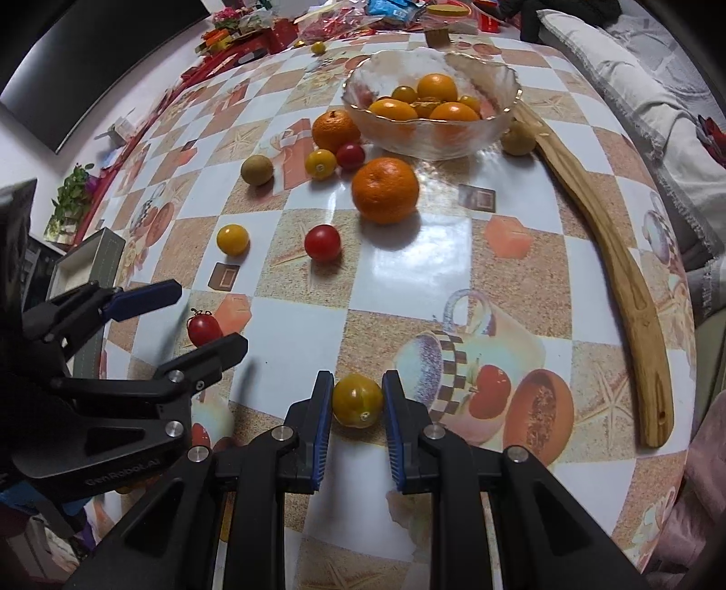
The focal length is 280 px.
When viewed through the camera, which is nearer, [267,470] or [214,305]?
[267,470]

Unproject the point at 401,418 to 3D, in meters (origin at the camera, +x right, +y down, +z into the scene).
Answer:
(0.014, 0.035, 0.083)

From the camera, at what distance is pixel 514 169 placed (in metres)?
0.153

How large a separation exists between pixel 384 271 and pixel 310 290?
0.142ft

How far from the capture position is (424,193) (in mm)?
162

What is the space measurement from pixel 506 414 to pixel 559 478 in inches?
2.04

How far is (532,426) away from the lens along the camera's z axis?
10.9 cm

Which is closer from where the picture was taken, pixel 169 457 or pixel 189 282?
pixel 169 457

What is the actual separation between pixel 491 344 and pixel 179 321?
0.205m

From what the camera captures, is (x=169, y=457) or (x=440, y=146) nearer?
(x=169, y=457)

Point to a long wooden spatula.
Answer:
(622,272)

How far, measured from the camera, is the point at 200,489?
5.0cm

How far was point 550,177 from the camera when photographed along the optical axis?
0.145 metres

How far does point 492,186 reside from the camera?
0.153 m

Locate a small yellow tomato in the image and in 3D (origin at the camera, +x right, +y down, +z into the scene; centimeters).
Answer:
(357, 405), at (0.1, 3.9, 11.0)

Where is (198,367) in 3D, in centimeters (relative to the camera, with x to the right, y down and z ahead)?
(-7.2, 2.7, 11.1)

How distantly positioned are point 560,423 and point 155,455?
0.581 feet

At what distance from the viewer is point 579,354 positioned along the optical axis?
11.2cm

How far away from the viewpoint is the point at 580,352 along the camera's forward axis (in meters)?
0.112
